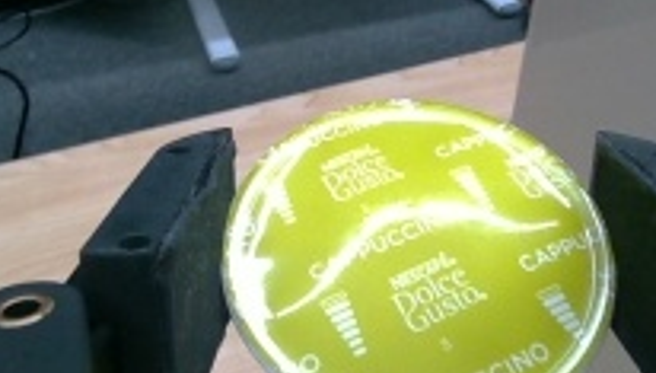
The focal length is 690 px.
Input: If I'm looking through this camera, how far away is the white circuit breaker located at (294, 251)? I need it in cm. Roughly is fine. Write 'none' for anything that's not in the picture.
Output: none
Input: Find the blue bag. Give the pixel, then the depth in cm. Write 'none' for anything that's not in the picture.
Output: none
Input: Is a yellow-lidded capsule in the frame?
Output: yep
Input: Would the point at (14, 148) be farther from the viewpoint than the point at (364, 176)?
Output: yep
